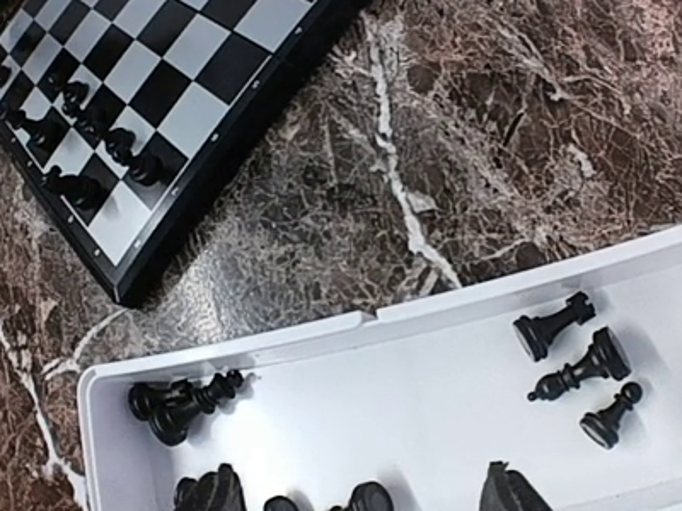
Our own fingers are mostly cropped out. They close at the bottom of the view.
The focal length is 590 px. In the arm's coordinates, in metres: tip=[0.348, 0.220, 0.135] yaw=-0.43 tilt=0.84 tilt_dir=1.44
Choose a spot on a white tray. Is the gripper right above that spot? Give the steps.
White tray: pixel (427, 423)
Going straight down, the gripper lands at: (466, 449)
Offset right in the image ~ -0.015 m
Offset up in the image ~ 0.011 m
Image right, in the arm's axes = (cos(yaw), sin(yaw)) = (cos(-0.43), sin(-0.43)) = (0.909, -0.417)
Image up, in the arm's axes = (-sin(yaw), cos(yaw)) = (0.417, 0.909)
Move = offset right * image right + offset up * image up = -0.015 * (0.909, -0.417) + 0.011 * (0.417, 0.909) = (-0.009, 0.016) m
Target = tip + move = (0.348, 0.220) + (-0.009, 0.016) = (0.339, 0.236) m
Distance to move = sqrt((-0.009)**2 + 0.016**2) = 0.018 m
Lined up (within 0.02 m)? 0.018 < 0.02, so yes
